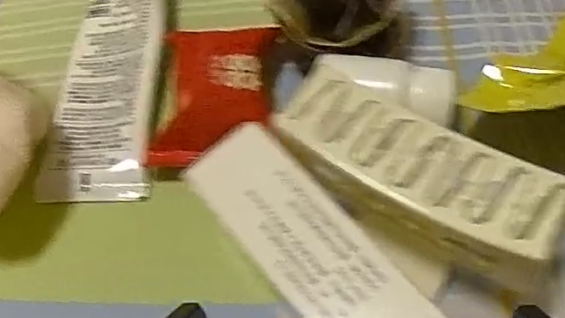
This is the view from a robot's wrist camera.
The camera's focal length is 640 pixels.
**If you guide a person sharing the camera's view toward the white tube at (x=112, y=71) by clock directions, with 12 straight ahead, is it closer to 3 o'clock or 9 o'clock?**
9 o'clock

**If you tore the picture into two strips with a vertical tear separating the red packet at (x=214, y=92) from the white tube at (x=112, y=71), which strip would the white tube at (x=112, y=71) be on, the left or right strip?**
left

